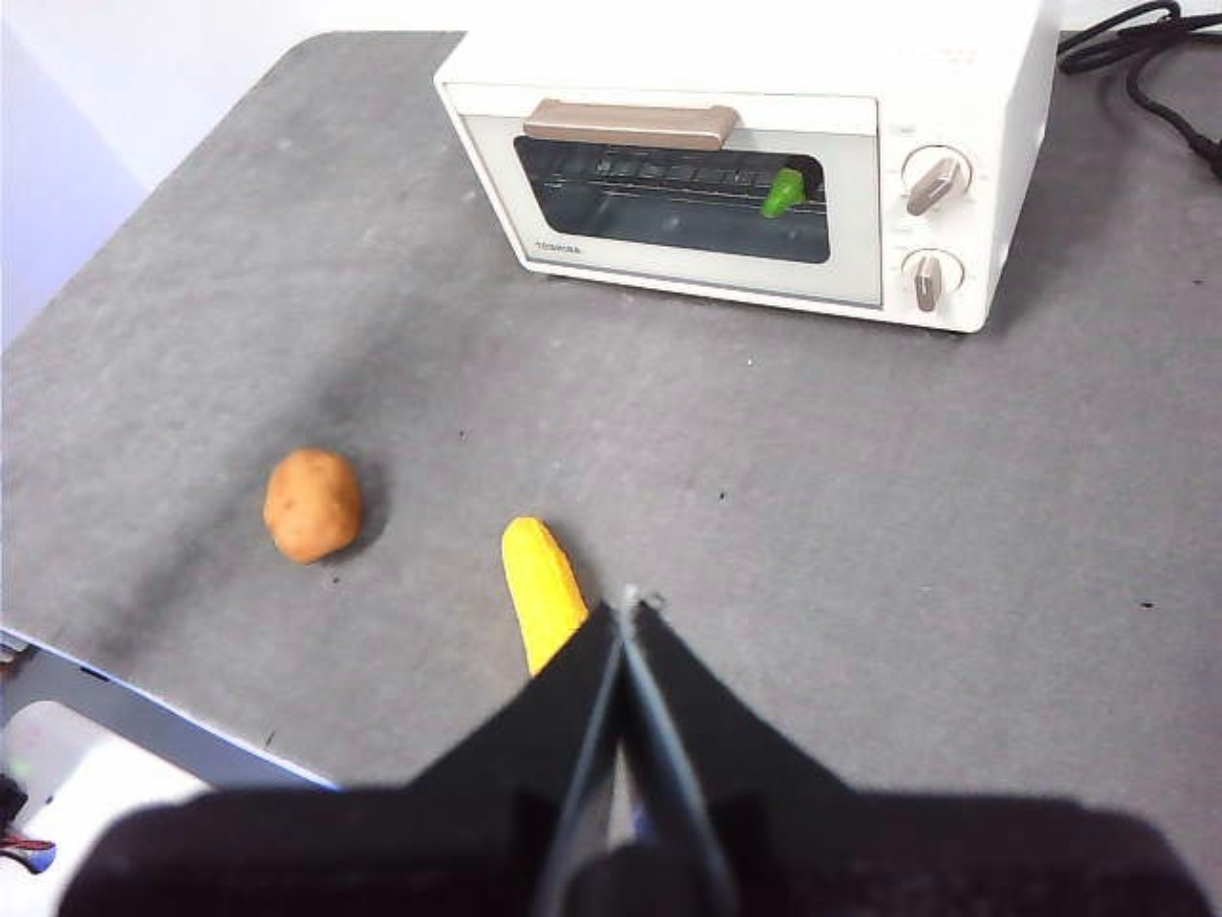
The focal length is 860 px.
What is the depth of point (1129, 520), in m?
0.496
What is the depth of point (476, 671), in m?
0.545
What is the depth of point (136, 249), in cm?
91.7
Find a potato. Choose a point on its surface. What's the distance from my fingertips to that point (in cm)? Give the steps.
Where the fingertips would meet: pixel (625, 621), depth: about 13.4 cm
Potato: pixel (312, 507), depth: about 58.7 cm
Forward = object depth - fingertip depth = 58.7 - 13.4 = 45.3 cm
Right of the fingertips: about -21.4 cm
Down from the fingertips: about 0.9 cm
Distance = sqrt(forward^2 + right^2 + down^2) = sqrt(45.3^2 + (-21.4)^2 + 0.9^2) = 50.1 cm
